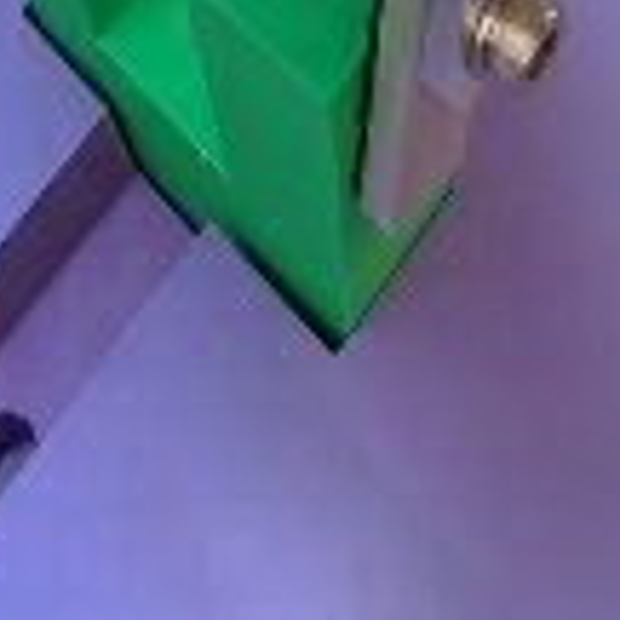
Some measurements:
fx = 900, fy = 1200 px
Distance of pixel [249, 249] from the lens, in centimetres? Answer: approximately 18.4 cm
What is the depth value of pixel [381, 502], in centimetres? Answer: approximately 15.9 cm
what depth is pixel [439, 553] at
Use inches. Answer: approximately 6.1 in
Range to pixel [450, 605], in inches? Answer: approximately 6.0 in
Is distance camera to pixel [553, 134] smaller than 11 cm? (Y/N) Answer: N
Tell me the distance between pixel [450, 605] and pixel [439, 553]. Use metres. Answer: approximately 0.007 m
